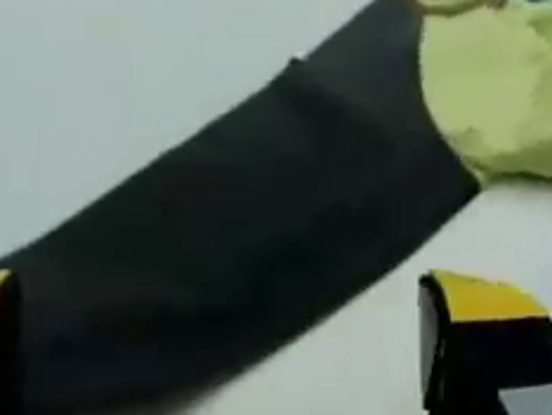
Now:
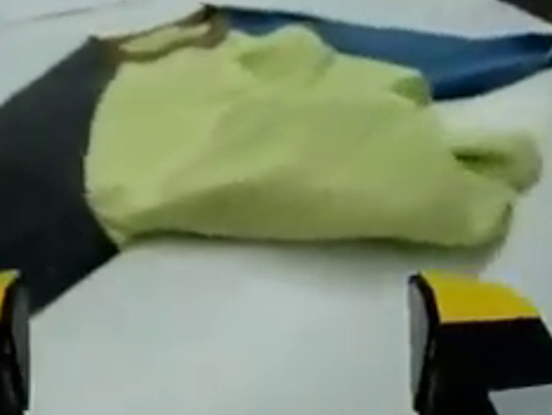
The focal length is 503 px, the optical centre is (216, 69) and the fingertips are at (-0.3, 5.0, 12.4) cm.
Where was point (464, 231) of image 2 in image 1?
out of view
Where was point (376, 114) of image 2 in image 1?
out of view
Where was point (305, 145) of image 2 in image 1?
out of view
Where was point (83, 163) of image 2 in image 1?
[426, 106]
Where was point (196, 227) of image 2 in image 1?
[544, 171]
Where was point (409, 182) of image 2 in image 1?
out of view
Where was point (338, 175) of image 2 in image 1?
out of view
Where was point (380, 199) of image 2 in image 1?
out of view
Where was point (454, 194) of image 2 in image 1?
out of view
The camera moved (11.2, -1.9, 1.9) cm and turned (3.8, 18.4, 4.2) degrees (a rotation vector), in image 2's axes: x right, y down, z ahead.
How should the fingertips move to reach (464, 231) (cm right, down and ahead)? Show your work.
Match in image 1: out of view, so can't triangulate
Estimated depth ≈ 22.9 cm
Right of the camera ≈ 12.9 cm
Down from the camera ≈ 8.4 cm
Offset = (right, down, depth) - fingertips = (12.9, 8.4, 22.9) - (-0.3, 5.0, 12.4) = (13.2, 3.4, 10.5) cm
If I closed now, would that point be between the fingertips? no
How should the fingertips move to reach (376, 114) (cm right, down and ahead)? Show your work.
Match in image 1: out of view, so can't triangulate
Estimated depth ≈ 25.9 cm
Right of the camera ≈ 8.5 cm
Down from the camera ≈ 2.4 cm
Offset = (right, down, depth) - fingertips = (8.5, 2.4, 25.9) - (-0.3, 5.0, 12.4) = (8.8, -2.6, 13.5) cm
If I closed now, would that point be between the fingertips? no
